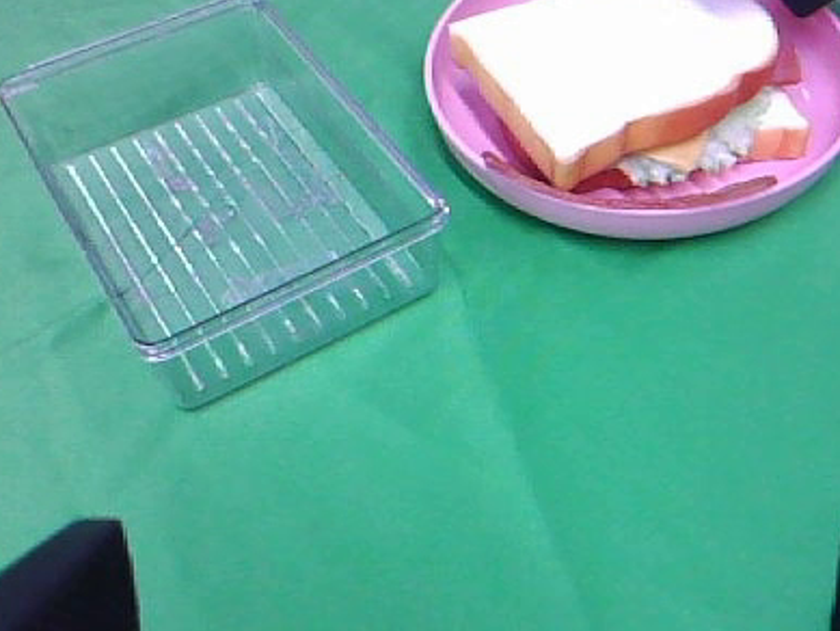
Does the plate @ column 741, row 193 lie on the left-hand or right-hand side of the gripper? Right.
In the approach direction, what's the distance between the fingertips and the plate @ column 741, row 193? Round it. 35 centimetres.
